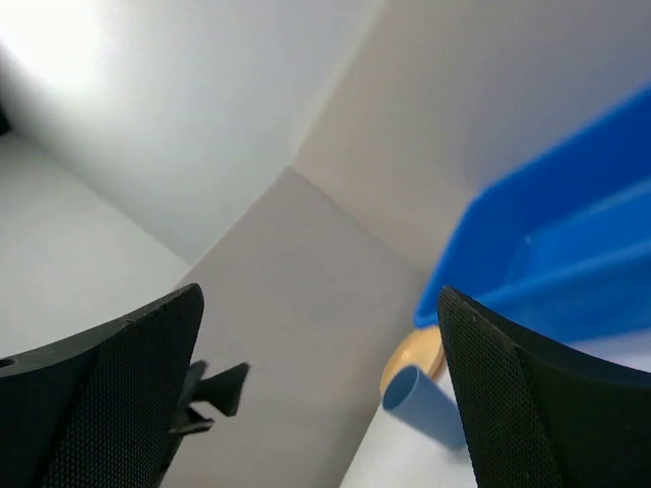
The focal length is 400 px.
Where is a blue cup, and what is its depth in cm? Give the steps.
Location: (414, 401)
Endpoints: (418, 429), (441, 391)
Apparent span = sqrt((441 - 418)**2 + (429 - 391)**2) = 44 px
True span ~ 6.8 cm
Distance = focal length * true span / apparent span = 400 * 6.8 / 44 = 61.8 cm
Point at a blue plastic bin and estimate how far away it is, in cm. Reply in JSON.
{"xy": [550, 248], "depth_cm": 74.5}
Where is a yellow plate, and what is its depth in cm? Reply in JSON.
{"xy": [421, 348], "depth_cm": 91.9}
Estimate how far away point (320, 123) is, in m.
0.986
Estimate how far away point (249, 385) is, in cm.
89.9
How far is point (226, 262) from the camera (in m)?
0.990
